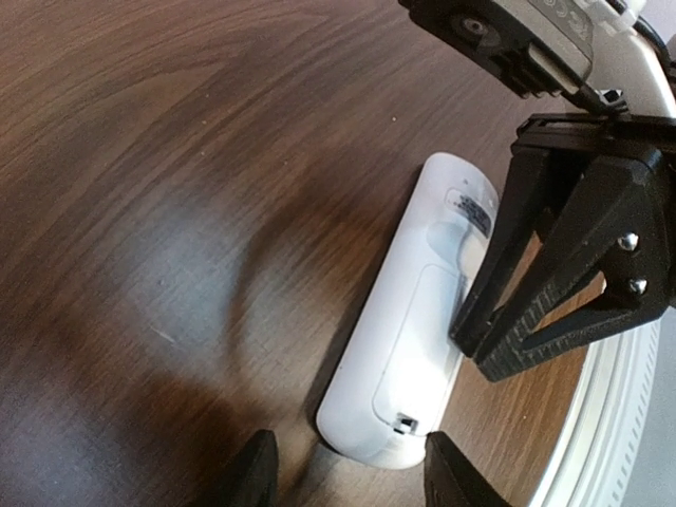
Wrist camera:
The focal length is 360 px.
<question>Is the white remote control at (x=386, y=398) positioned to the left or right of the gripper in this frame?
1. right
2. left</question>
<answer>1. right</answer>
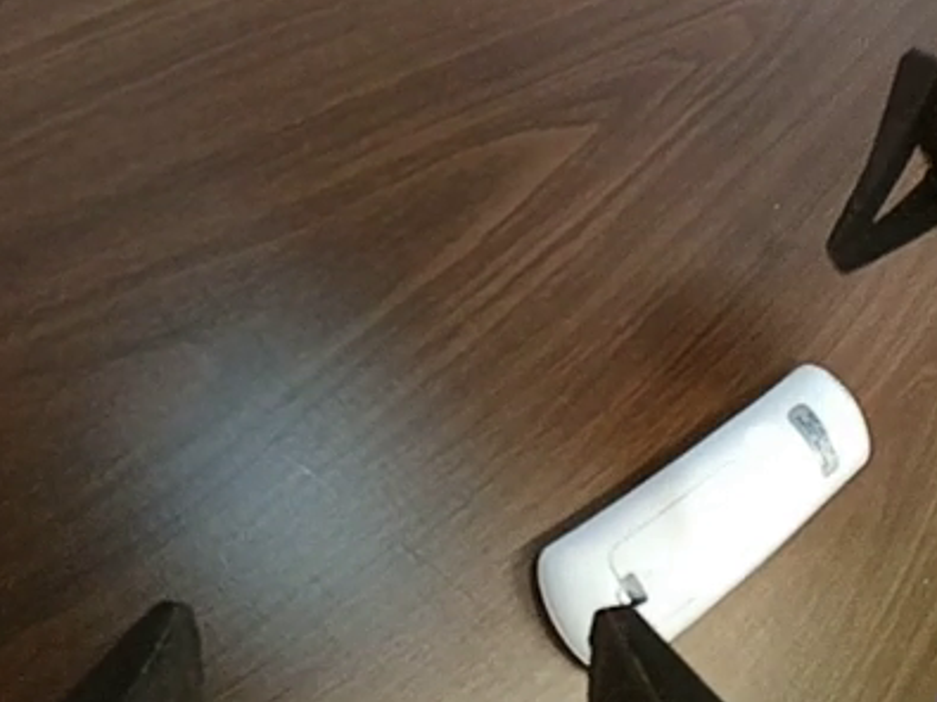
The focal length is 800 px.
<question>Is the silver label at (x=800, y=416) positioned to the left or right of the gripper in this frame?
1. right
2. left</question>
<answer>1. right</answer>
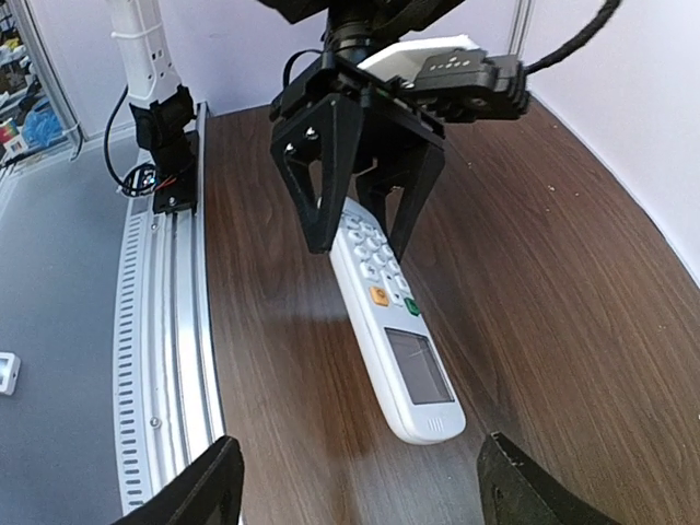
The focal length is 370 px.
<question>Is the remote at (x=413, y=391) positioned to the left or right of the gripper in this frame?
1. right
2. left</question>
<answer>1. right</answer>
